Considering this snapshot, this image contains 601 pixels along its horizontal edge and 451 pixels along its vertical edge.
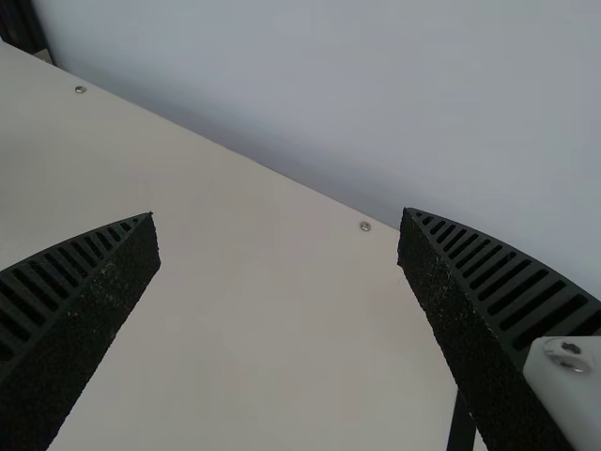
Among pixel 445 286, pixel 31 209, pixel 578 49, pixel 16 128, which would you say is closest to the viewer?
pixel 445 286

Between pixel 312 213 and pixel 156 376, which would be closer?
pixel 156 376

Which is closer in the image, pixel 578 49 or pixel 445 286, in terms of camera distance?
pixel 445 286

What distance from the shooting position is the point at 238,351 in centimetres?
36.4

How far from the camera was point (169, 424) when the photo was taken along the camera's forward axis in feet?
1.050

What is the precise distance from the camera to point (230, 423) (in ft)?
1.079

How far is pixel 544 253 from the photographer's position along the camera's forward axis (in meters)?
0.476

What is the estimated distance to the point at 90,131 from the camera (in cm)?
48.2

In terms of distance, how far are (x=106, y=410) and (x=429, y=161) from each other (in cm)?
42.6

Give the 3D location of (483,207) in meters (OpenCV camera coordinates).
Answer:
(0.231, -0.023, 0.466)

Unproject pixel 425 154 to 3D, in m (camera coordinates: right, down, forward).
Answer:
(0.151, -0.086, 0.448)

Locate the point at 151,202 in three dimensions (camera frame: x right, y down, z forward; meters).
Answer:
(-0.179, -0.027, 0.439)

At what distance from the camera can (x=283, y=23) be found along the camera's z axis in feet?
1.328

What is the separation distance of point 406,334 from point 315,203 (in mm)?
196

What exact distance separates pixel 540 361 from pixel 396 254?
41.4 centimetres

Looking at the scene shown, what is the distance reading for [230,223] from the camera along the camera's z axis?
0.445m

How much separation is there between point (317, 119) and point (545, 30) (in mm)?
251

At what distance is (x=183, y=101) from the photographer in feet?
1.780

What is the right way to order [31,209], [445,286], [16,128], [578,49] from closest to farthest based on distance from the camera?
[445,286] → [578,49] → [31,209] → [16,128]

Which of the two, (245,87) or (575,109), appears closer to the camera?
(575,109)

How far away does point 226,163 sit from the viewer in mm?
495

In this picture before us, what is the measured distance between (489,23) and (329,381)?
1.197 feet

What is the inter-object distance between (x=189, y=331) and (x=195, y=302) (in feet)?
0.101
